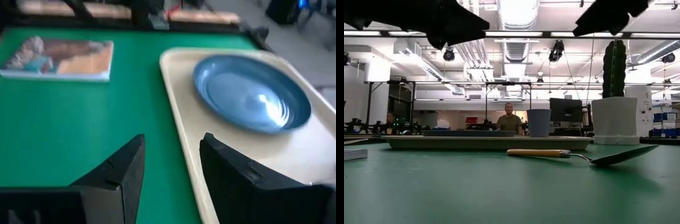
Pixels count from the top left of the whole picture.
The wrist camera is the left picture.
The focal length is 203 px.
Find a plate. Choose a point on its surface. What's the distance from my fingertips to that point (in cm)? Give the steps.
Where the fingertips would meet: at (178, 145), depth ≈ 10.9 cm
Plate: at (252, 93), depth ≈ 45.7 cm
Forward = object depth − fingertip depth = 45.7 − 10.9 = 34.8 cm
Right of the fingertips ≈ 20.2 cm
Down from the fingertips ≈ -5.8 cm
Distance = √(forward² + right² + down²) = √(34.8² + 20.2² + (-5.8)²) = 40.7 cm
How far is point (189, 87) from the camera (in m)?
0.452
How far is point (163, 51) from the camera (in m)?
0.547
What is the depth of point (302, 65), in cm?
227.9
